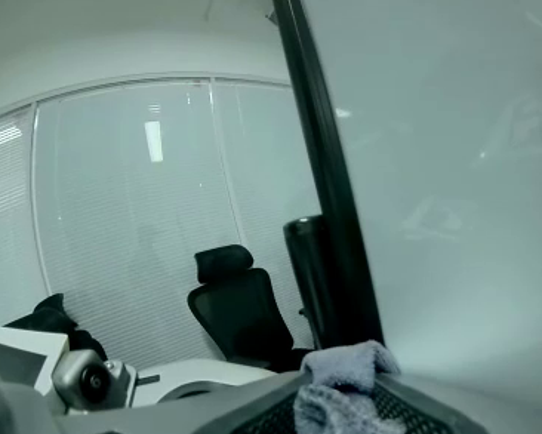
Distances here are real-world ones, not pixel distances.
[INFO] the spot at (261, 295) distance from the spot at (256, 203): 58 cm
[INFO] the spot at (236, 165) distance from the spot at (197, 129): 33 cm
[INFO] the spot at (298, 325) distance from the spot at (163, 157): 135 cm
[INFO] depth reading for the spot at (163, 157): 135 cm
